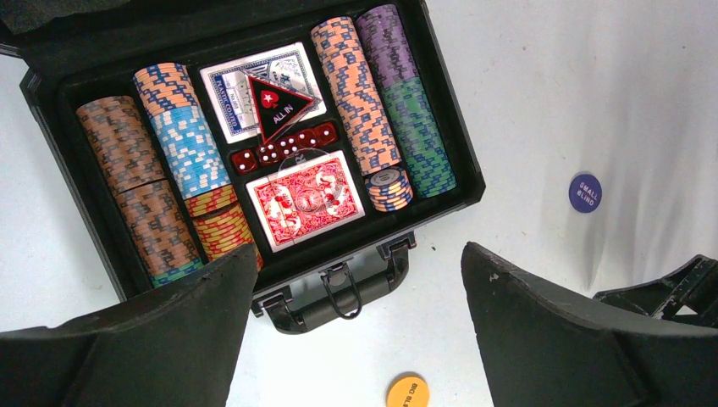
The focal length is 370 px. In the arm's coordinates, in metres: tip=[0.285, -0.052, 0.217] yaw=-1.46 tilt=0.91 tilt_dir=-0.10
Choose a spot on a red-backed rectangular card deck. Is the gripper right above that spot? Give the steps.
Red-backed rectangular card deck: at (305, 198)
Going straight down, the gripper lands at: (306, 227)
Offset right in the picture ≈ -0.001 m
Offset up in the picture ≈ 0.025 m
Picture right, in the arm's axes = (cos(yaw), sin(yaw)) = (cos(-1.46), sin(-1.46)) = (0.111, -0.994)
Picture up, in the arm's axes = (-sin(yaw), cos(yaw)) = (0.994, 0.111)
Move = offset right * picture right + offset up * picture up = -0.001 * (0.111, -0.994) + 0.025 * (0.994, 0.111) = (0.025, 0.004) m
Goal = tip + move = (0.285, -0.052) + (0.025, 0.004) = (0.310, -0.048) m
Distance to move = sqrt(0.025^2 + 0.004^2) = 0.025 m
Lined up (within 0.02 m)? 0.025 >= 0.02, so no
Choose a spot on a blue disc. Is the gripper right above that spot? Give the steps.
Blue disc: at (584, 190)
Going straight down, the gripper lands at: (306, 227)
Offset right in the picture ≈ 0.340 m
Offset up in the picture ≈ 0.039 m
Picture right, in the arm's axes = (cos(yaw), sin(yaw)) = (cos(-1.46), sin(-1.46)) = (0.111, -0.994)
Picture up, in the arm's axes = (-sin(yaw), cos(yaw)) = (0.994, 0.111)
Move = offset right * picture right + offset up * picture up = 0.340 * (0.111, -0.994) + 0.039 * (0.994, 0.111) = (0.077, -0.334) m
Goal = tip + move = (0.285, -0.052) + (0.077, -0.334) = (0.362, -0.386) m
Distance to move = sqrt(0.077^2 + (-0.334)^2) = 0.343 m
Lined up (within 0.02 m)? 0.343 >= 0.02, so no
